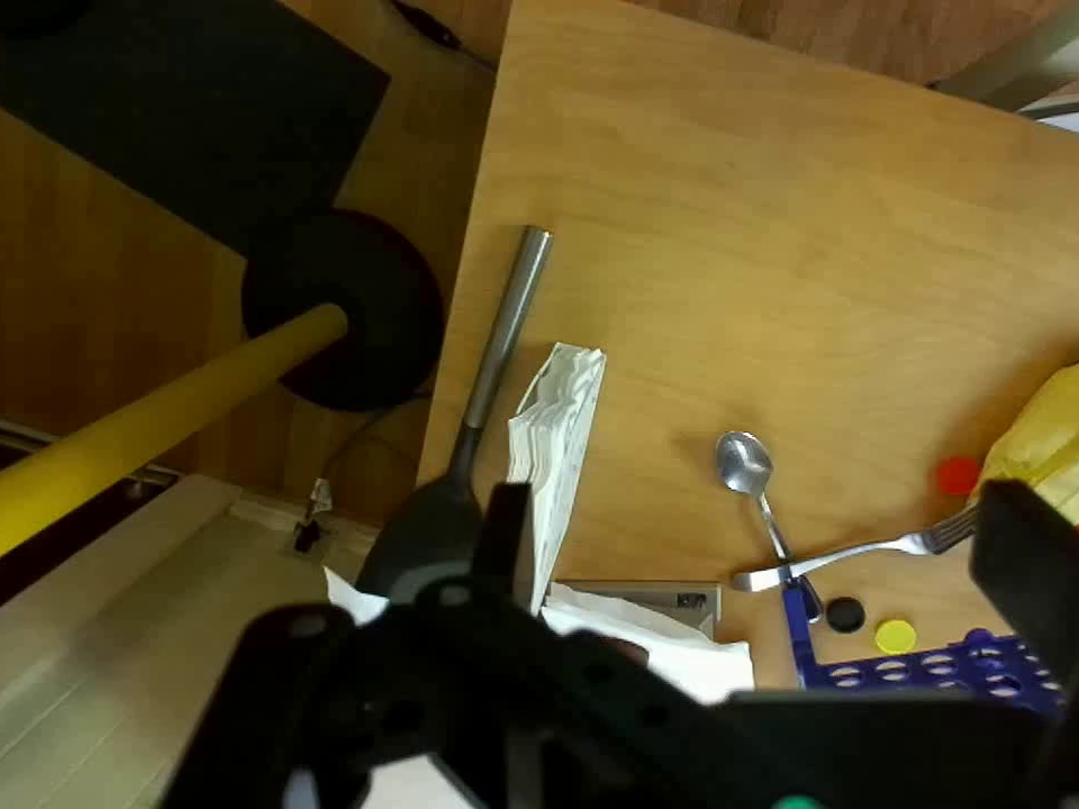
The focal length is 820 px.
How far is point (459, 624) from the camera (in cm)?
10.9
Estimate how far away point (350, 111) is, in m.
1.517
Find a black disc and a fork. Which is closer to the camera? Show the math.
Black disc: at (336, 260), depth: about 165.7 cm
Fork: at (926, 543), depth: about 65.6 cm
Depths: 65.6 < 165.7
Closer to the camera: fork
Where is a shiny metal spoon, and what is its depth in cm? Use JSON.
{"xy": [741, 456], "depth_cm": 64.2}
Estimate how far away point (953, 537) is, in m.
0.652
